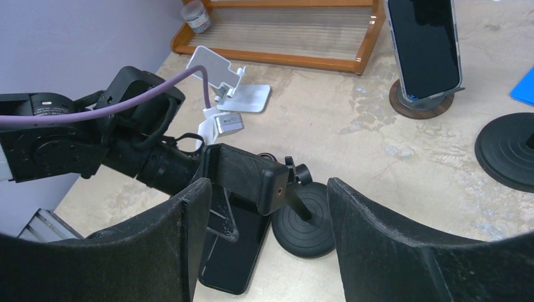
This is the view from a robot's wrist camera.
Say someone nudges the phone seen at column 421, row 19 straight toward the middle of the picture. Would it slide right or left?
left
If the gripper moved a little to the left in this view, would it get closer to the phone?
no
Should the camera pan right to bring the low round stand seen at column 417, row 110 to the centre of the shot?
yes
